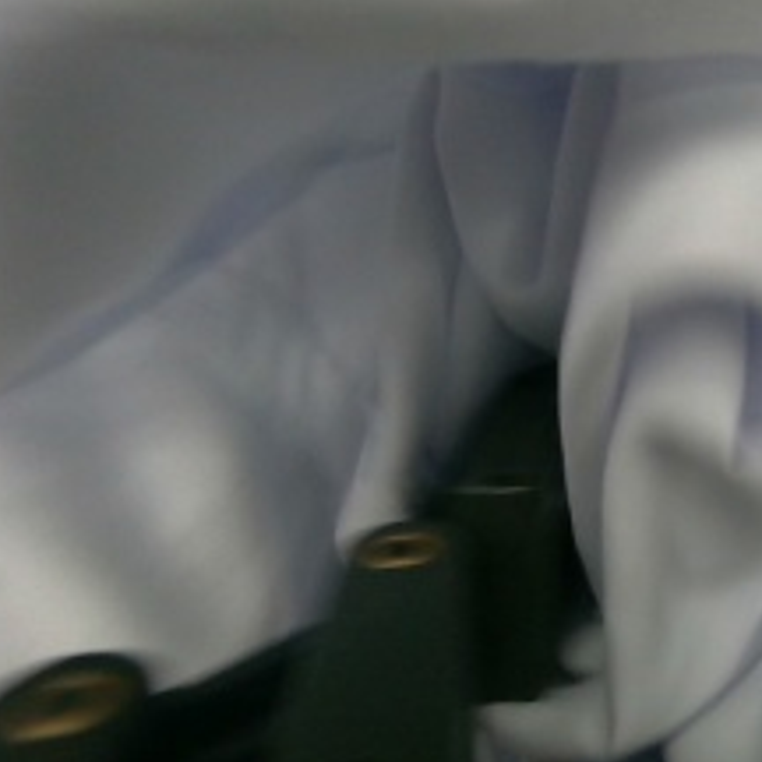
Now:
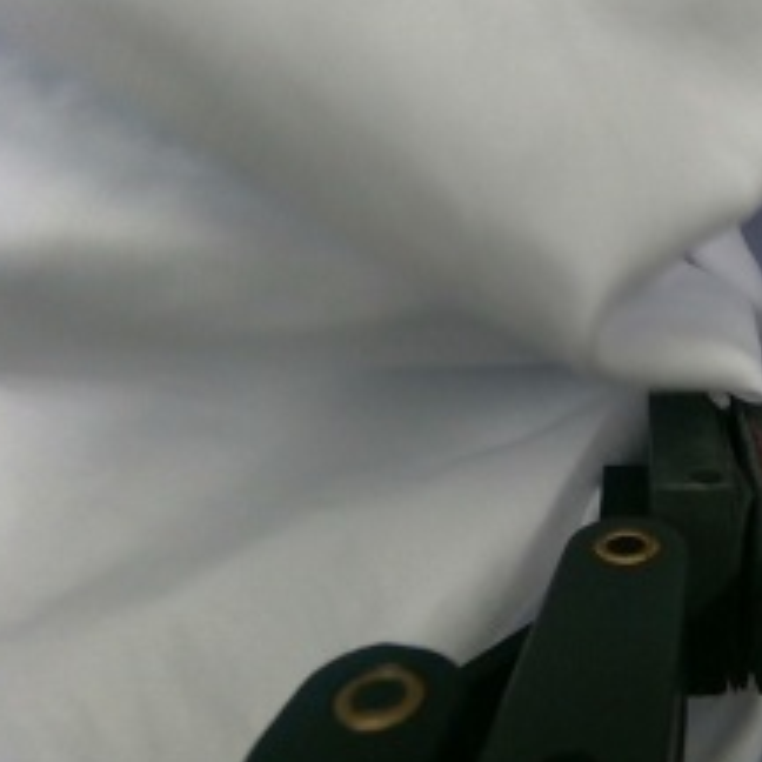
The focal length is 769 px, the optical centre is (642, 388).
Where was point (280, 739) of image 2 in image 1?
on the gripper
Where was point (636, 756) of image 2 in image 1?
on the gripper
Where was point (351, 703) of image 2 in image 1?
on the gripper
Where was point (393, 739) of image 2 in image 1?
on the gripper
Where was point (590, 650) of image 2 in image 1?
on the gripper
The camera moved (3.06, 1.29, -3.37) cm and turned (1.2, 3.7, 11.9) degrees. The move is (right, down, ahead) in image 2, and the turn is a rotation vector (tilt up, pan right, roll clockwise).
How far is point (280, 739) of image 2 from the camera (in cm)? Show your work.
In image 1: it moves with the camera, so can't triangulate
Depth ≈ 5.1 cm
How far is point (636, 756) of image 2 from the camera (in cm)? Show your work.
In image 1: it moves with the camera, so can't triangulate
Depth ≈ 4.8 cm
